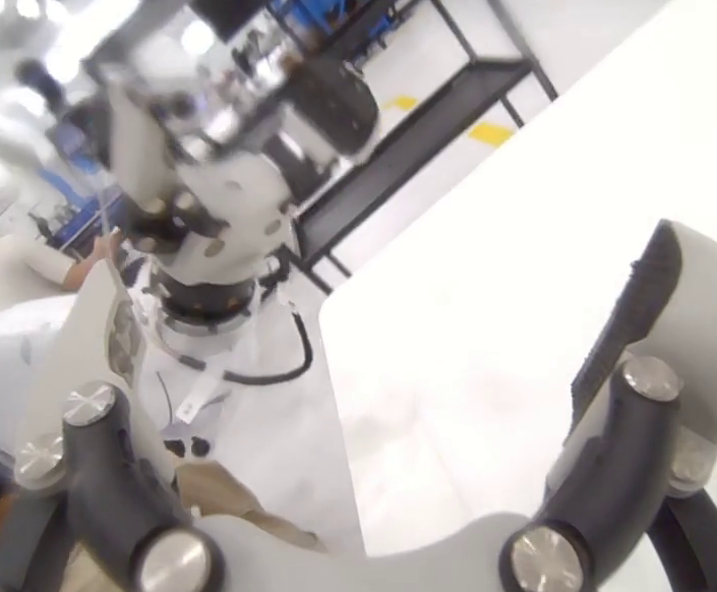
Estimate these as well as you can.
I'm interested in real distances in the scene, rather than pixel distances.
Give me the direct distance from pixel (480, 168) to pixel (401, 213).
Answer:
about 1583mm
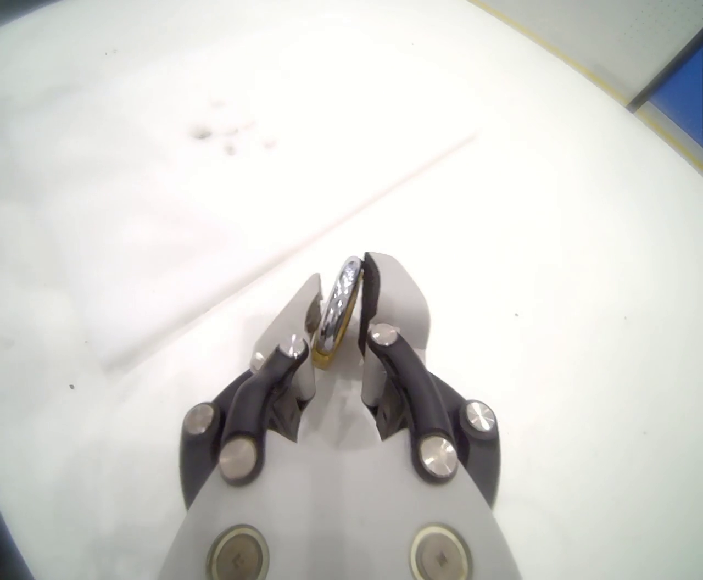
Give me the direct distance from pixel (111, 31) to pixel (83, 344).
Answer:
about 295mm
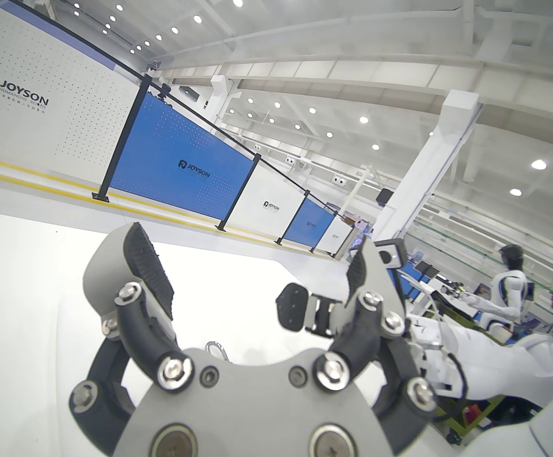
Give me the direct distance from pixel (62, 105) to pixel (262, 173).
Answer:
about 2182mm
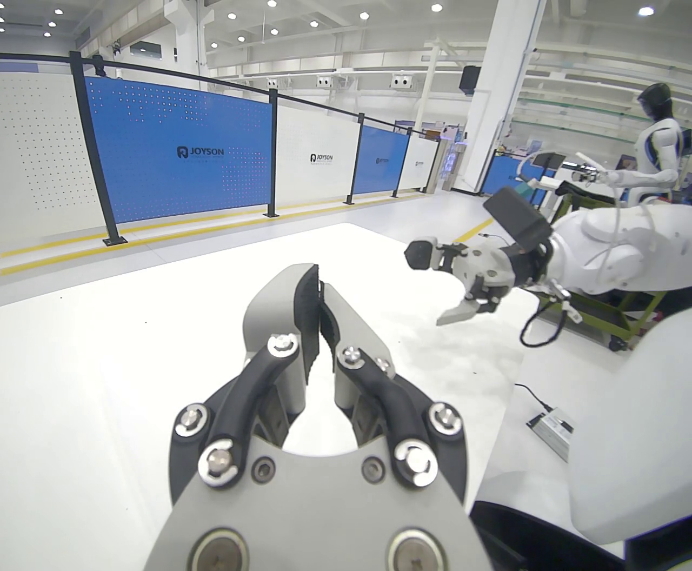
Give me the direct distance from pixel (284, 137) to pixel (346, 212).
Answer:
about 1120mm
